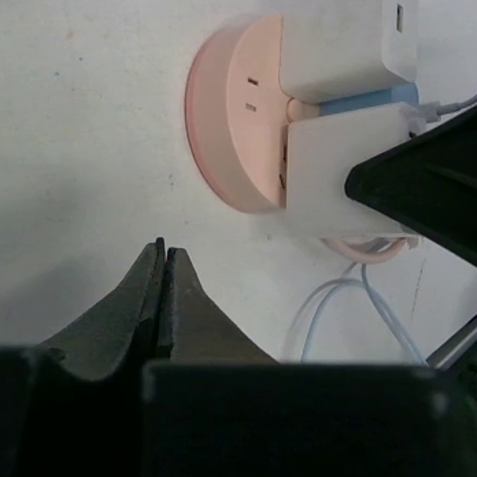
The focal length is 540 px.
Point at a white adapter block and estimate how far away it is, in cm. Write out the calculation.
Location: (351, 19)
Edges: (284, 28), (417, 28)
Apparent size = 417 - 284 = 133 px
True size ≈ 6.1 cm
Depth = focal length × true size / apparent size = 540 × 6.1 / 133 = 24.8 cm
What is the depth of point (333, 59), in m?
0.240
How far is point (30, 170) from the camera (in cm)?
20.7
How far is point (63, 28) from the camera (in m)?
0.220
